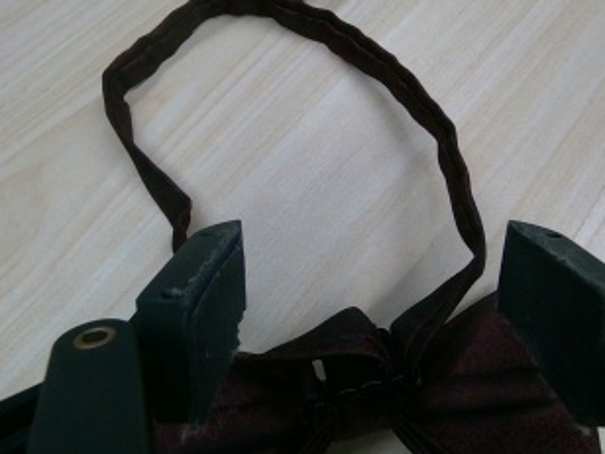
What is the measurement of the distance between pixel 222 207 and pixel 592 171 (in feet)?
0.438

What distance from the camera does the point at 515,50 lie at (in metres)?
0.167

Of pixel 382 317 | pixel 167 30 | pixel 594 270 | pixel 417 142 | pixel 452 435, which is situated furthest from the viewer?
pixel 167 30

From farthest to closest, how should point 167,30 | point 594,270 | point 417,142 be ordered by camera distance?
point 167,30, point 417,142, point 594,270

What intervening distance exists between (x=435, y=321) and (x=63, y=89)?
168 mm

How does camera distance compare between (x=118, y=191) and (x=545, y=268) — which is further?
(x=118, y=191)

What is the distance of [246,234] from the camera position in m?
0.150

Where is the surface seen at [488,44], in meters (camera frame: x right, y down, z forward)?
(0.077, -0.075, 0.169)

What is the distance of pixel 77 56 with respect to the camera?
18.4cm

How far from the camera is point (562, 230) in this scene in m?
0.139

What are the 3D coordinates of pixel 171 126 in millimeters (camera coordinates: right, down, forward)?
(-50, -39, 168)

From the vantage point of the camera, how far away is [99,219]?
156mm

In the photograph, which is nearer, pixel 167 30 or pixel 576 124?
pixel 576 124

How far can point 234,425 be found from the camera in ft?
0.334

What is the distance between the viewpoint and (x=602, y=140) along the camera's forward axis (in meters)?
0.149

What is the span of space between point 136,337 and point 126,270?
8.7 cm

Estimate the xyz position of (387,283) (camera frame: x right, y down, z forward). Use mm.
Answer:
(28, 19, 139)

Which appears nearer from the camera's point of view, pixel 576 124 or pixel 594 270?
pixel 594 270

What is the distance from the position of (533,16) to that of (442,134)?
74 mm

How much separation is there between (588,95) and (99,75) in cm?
19.6

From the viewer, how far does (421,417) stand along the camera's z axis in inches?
4.59

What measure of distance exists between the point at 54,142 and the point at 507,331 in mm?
174

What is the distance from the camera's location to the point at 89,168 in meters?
0.164
